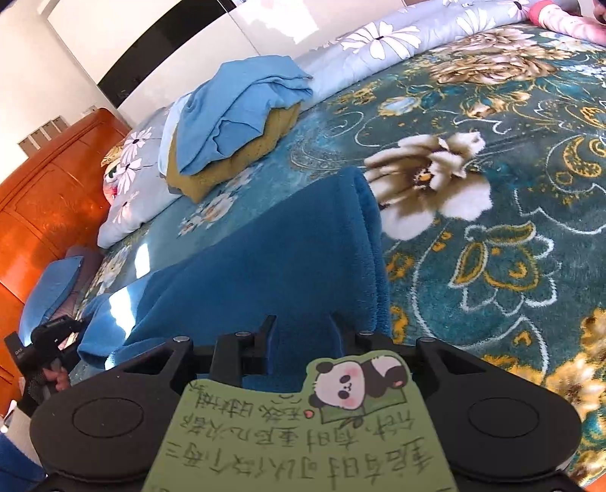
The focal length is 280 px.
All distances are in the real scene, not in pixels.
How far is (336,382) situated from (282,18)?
195.9 cm

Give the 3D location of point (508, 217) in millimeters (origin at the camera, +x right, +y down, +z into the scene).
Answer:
(147, -25, 168)

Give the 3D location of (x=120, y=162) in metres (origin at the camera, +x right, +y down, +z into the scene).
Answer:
(-0.852, -0.404, 1.030)

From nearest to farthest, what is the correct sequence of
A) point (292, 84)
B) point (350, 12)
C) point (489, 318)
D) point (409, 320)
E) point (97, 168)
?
1. point (489, 318)
2. point (409, 320)
3. point (292, 84)
4. point (97, 168)
5. point (350, 12)

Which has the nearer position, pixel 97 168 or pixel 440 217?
pixel 440 217

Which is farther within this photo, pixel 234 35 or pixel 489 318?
pixel 234 35

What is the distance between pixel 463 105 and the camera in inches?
11.34

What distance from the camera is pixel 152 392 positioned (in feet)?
0.175

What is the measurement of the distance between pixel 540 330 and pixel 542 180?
0.127 metres

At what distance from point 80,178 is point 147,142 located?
429 millimetres

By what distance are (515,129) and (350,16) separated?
5.789 ft

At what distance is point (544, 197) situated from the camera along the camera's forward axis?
0.513 feet

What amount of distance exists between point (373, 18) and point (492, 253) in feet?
6.312

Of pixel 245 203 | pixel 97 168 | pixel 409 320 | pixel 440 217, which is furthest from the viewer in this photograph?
pixel 97 168

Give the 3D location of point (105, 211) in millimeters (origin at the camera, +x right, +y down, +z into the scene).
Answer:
(-992, -198, 1113)

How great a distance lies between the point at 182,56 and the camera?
1403 mm

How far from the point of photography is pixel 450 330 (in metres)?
0.153

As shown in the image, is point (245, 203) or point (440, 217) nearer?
point (440, 217)

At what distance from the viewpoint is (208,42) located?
1.370 metres

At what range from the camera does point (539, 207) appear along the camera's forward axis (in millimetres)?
155

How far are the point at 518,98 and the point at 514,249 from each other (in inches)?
9.45

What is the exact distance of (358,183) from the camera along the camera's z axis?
0.207 metres

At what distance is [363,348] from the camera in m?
0.089
